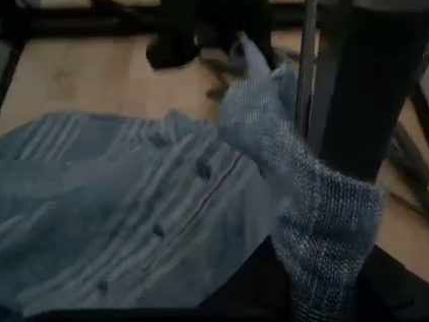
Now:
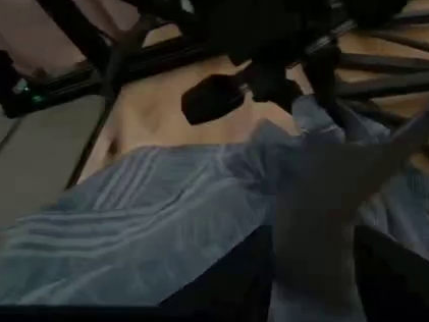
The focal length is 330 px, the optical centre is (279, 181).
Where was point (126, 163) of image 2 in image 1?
[50, 120]
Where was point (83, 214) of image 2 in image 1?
[15, 162]
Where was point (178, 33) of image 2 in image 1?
[87, 0]
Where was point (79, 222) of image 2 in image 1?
[15, 168]
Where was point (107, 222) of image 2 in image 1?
[43, 170]
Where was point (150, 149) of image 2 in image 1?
[72, 110]
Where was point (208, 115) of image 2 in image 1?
moved
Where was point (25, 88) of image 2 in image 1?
out of view
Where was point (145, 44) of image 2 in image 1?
[44, 2]
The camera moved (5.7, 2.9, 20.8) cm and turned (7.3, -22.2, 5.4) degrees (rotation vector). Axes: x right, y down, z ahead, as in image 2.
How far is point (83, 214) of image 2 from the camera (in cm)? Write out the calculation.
In image 1: (15, 162)
Lens distortion: small
With the camera's turn undone = (15, 162) rotated by (-7.3, 22.2, -5.4) degrees = (182, 219)
Parallax in x = 182 - 83 = 99 px
Pixels from centre = 182 - 279 = -97 px
Depth = (focal length * move right - pixels from centre * move ahead) / parallax = (330 * 5.7 - (-97) * 20.8) / 99 = (1881 - (-2017.6)) / 99 = 3898.6 / 99 = 39.4 cm
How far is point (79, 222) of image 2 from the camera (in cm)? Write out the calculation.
In image 1: (15, 168)
Lens distortion: small
With the camera's turn undone = (15, 168) rotated by (-7.3, 22.2, -5.4) degrees = (182, 224)
Parallax in x = 182 - 79 = 103 px
Pixels from centre = 182 - 279 = -97 px
Depth = (focal length * move right - pixels from centre * move ahead) / parallax = (330 * 5.7 - (-97) * 20.8) / 103 = (1881 - (-2017.6)) / 103 = 3898.6 / 103 = 37.9 cm
